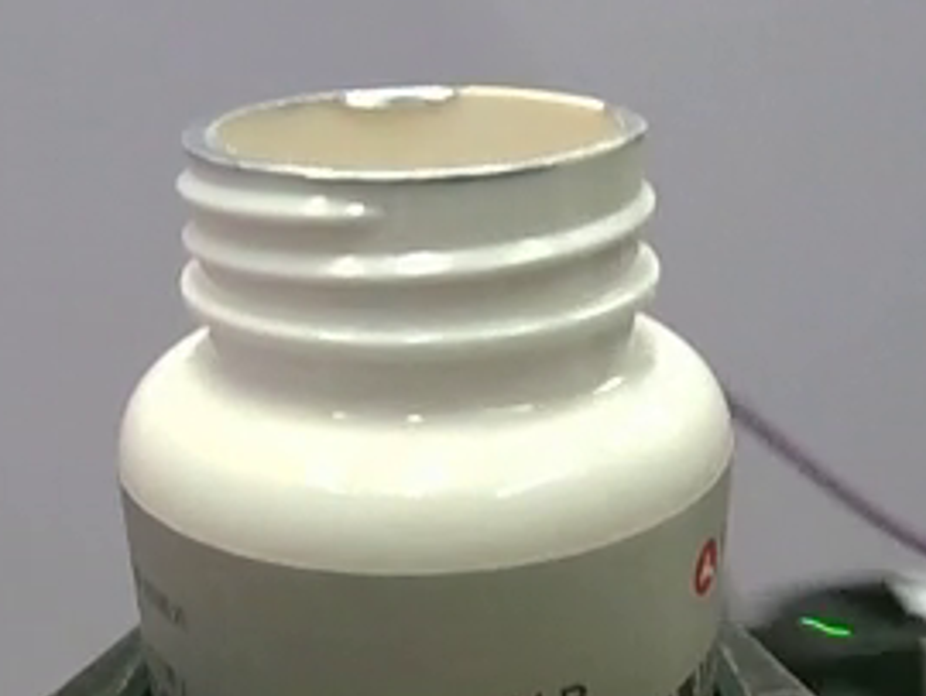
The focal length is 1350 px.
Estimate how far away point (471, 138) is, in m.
0.105
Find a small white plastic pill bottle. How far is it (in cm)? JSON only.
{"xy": [423, 468], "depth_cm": 9.1}
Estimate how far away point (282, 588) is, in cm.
9.2
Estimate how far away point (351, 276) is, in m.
0.088
